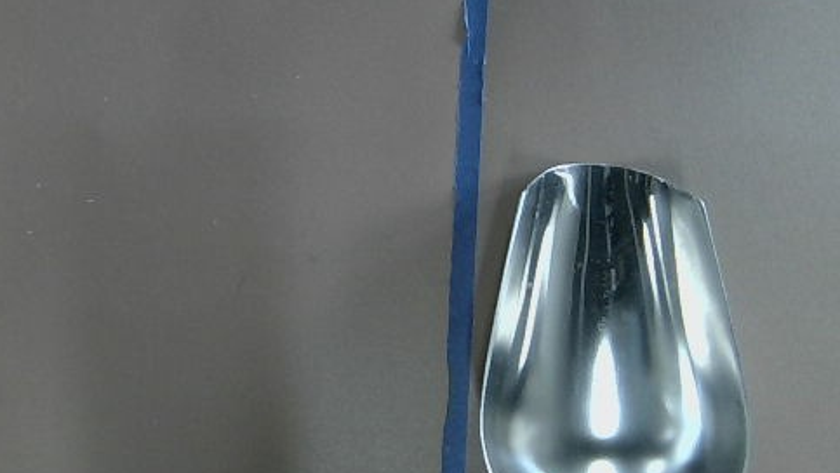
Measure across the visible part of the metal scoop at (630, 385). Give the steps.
Physical size ≈ 9.9 cm
Edge pixels: (482, 385), (743, 385)
Apparent size = 743 - 482 = 261 px
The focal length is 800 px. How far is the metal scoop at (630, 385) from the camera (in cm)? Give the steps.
Depth = focal length * physical size / apparent size = 800 * 9.9 / 261 = 30.3 cm
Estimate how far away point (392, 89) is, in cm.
33.6
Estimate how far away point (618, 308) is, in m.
0.316
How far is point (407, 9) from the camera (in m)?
0.334
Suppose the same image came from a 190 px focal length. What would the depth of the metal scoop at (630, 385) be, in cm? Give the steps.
Depth = focal length * physical size / apparent size = 190 * 9.9 / 261 = 7.2 cm
